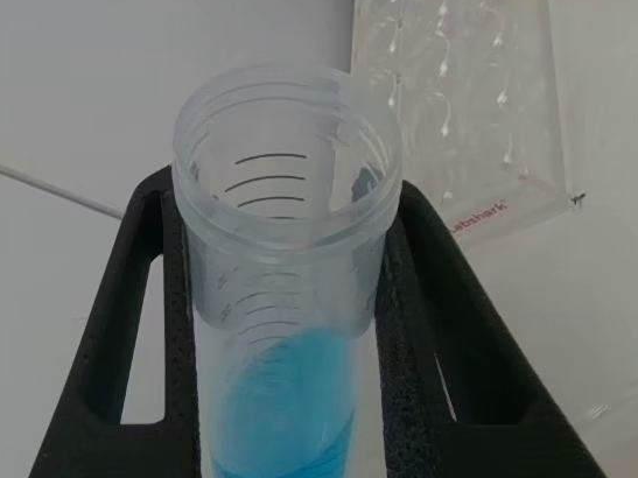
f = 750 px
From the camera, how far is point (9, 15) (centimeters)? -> 42.2 centimeters
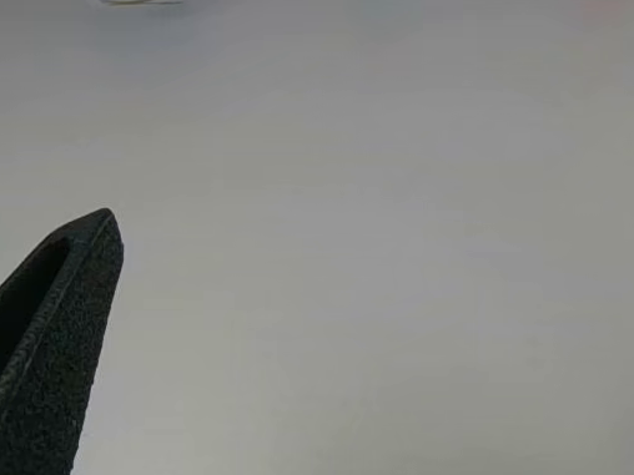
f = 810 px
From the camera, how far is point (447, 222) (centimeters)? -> 32.8 centimeters
